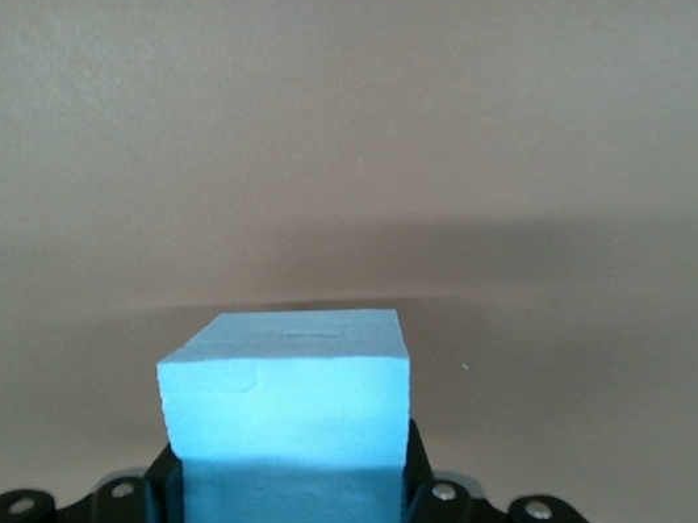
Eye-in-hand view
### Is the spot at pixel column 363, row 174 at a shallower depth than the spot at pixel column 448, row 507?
no

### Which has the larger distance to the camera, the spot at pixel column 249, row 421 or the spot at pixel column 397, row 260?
the spot at pixel column 397, row 260

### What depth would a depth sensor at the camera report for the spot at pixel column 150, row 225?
~21.8 cm

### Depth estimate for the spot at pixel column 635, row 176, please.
~22.8 cm

